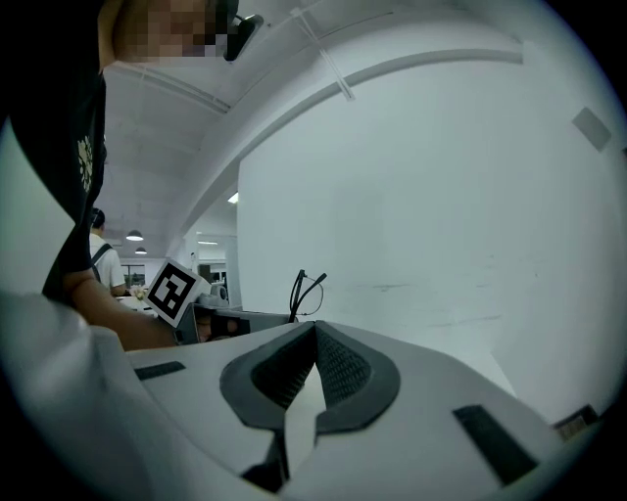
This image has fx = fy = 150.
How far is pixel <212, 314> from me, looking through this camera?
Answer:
~0.137 m
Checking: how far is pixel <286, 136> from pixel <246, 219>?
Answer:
~0.647 m
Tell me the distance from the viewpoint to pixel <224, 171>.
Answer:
~1.264 m
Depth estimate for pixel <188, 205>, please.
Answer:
~2.063 m
